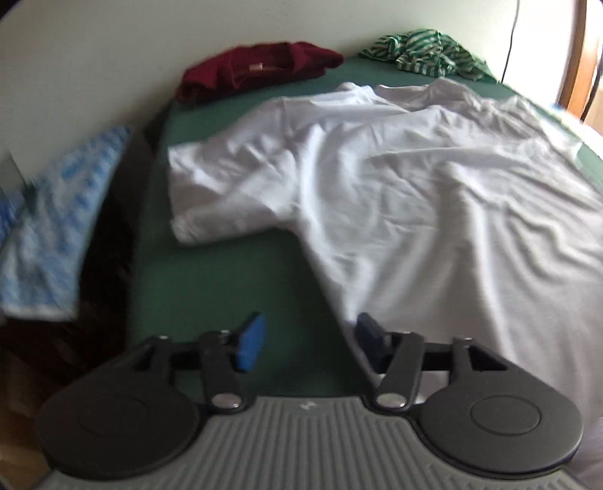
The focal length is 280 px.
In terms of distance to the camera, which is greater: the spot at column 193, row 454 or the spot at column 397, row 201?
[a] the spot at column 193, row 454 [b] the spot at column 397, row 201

b

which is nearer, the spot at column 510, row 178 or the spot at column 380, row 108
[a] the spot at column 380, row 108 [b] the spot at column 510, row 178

b

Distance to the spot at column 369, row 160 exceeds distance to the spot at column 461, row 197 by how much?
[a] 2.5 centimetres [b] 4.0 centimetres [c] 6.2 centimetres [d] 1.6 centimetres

b

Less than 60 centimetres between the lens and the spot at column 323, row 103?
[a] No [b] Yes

b

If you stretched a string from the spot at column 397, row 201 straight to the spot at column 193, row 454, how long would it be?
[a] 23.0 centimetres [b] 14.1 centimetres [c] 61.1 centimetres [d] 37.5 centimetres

a

